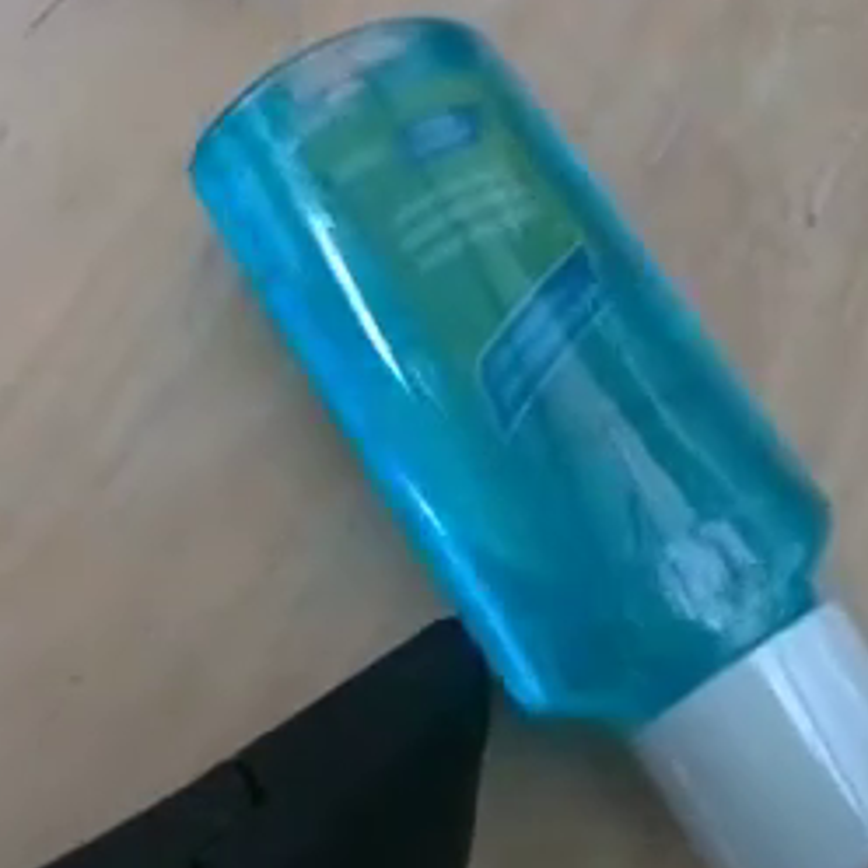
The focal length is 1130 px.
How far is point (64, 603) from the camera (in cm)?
11.1
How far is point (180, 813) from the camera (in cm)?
6.6
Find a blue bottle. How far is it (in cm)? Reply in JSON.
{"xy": [607, 502], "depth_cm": 9.8}
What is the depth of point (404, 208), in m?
0.103
